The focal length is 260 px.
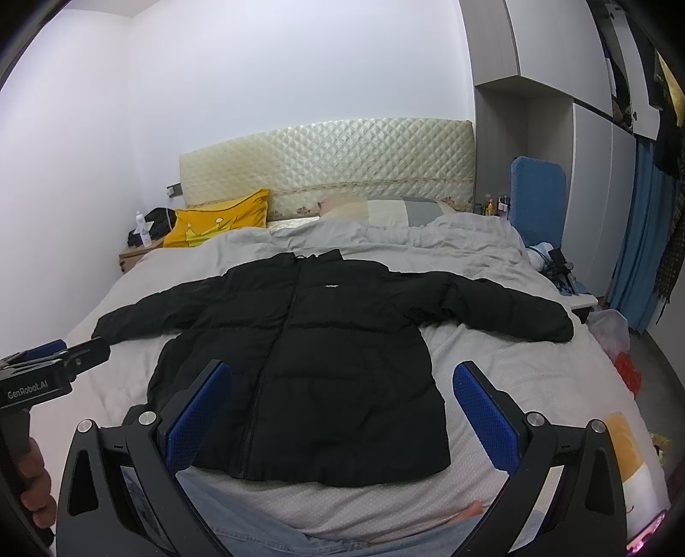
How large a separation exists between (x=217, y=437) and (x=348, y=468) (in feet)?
0.61

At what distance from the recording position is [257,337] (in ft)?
1.65

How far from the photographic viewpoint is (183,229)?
1218 mm

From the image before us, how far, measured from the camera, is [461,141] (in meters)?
1.17

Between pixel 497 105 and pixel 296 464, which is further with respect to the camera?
pixel 497 105

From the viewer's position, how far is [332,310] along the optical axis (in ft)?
1.89

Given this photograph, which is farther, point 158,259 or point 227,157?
point 227,157

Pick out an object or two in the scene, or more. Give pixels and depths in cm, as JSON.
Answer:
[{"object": "yellow pillow", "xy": [218, 223], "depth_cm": 123.1}]

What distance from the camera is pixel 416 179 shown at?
4.218ft

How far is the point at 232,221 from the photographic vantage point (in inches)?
48.13

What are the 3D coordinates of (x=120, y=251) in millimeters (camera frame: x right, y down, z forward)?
(-1474, -221, 1284)

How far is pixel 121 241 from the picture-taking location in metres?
1.29

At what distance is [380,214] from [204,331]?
0.84 meters

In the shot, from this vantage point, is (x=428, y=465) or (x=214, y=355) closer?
(x=428, y=465)

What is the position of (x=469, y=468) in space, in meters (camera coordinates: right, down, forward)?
(0.176, 0.251, 0.264)

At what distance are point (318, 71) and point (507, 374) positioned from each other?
155.8cm

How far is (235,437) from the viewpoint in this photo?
297mm

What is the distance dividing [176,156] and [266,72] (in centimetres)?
77.7
